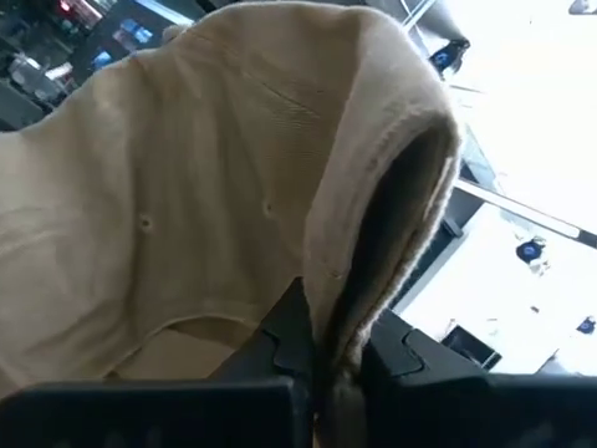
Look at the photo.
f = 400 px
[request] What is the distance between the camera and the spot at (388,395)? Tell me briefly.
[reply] Looks like 6.1 cm.
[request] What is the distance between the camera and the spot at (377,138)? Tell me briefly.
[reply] Looks like 7.5 cm.
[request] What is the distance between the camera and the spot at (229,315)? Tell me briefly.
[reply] Looks like 16.4 cm.
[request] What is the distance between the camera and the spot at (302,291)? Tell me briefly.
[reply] Looks like 9.3 cm.
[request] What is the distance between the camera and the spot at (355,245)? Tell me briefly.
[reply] Looks like 8.2 cm.
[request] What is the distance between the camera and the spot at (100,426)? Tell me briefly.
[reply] Looks like 3.5 cm.
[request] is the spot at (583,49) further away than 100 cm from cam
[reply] yes
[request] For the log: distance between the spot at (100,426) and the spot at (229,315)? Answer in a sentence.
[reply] I get 13.1 cm.
